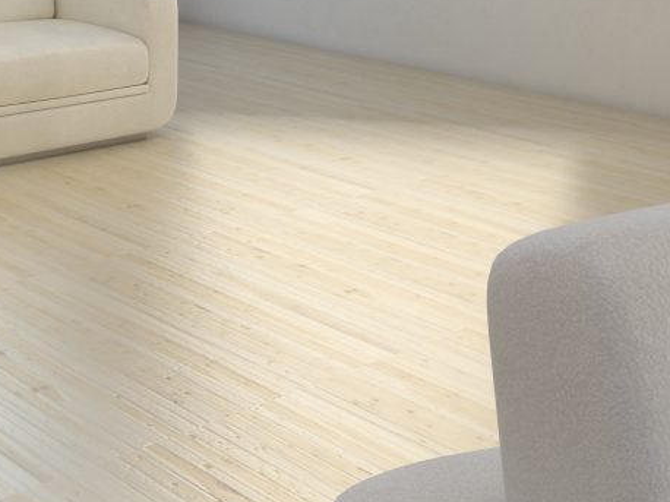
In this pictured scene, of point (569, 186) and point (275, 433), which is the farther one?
point (569, 186)

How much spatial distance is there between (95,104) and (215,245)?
1.09 meters

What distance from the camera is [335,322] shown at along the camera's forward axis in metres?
3.01

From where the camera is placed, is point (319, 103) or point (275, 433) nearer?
point (275, 433)

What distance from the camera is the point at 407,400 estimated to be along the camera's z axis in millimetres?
2642

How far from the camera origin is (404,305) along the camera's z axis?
124 inches

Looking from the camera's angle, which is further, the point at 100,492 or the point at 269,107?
the point at 269,107

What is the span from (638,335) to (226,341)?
79.4 inches

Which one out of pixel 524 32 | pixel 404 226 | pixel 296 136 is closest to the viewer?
pixel 404 226

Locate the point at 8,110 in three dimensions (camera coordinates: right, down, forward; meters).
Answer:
(-1.05, -0.45, 4.10)

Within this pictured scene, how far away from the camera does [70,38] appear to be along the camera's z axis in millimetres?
4307

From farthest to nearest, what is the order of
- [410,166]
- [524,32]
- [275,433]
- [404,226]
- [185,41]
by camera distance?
[185,41] → [524,32] → [410,166] → [404,226] → [275,433]

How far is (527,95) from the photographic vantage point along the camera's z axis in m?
5.49

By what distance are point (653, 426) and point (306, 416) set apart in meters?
1.67

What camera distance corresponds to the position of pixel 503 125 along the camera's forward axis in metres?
4.96

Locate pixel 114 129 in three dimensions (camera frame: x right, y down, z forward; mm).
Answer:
(-761, -419, 4428)

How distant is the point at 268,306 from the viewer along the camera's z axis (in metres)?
3.09

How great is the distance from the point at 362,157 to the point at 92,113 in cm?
93

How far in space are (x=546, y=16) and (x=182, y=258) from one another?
2623 millimetres

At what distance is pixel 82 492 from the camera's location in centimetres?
222

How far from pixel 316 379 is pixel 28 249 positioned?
1071 millimetres

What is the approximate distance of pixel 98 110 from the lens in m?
4.36

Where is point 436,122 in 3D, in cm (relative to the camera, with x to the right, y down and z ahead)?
(38, -49, 498)
